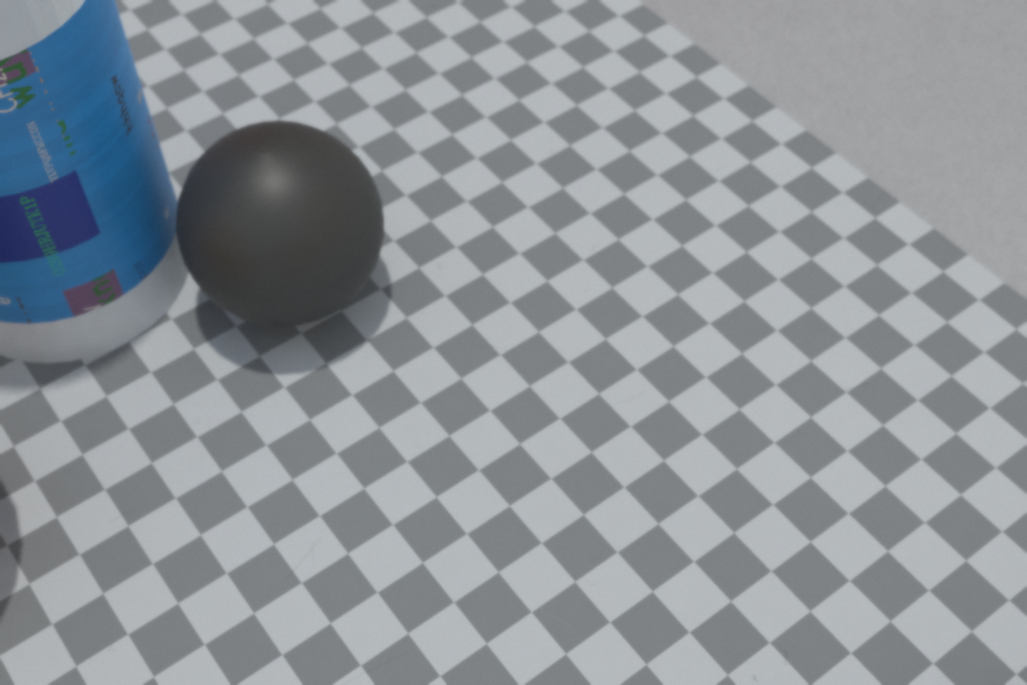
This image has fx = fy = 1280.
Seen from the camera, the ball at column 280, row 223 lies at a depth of 27.3 cm.
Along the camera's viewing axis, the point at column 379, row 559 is 27.0 cm out.
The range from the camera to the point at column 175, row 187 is 33.8 cm.
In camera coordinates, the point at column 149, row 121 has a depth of 28.8 cm.
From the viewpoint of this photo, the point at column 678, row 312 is 31.0 cm away.
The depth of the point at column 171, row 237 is 30.5 cm.
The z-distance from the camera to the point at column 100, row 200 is 27.4 cm.
